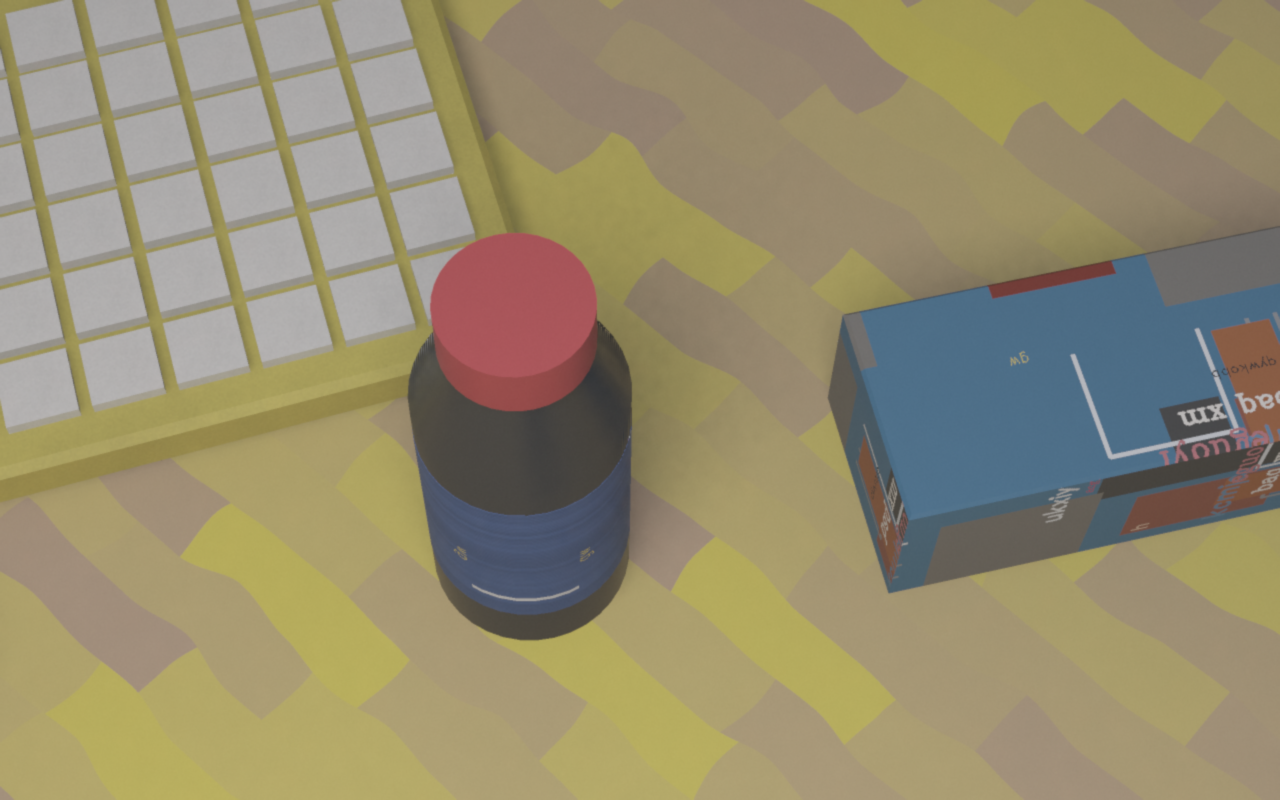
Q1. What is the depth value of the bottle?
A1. approx. 42.5 cm

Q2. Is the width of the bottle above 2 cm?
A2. yes

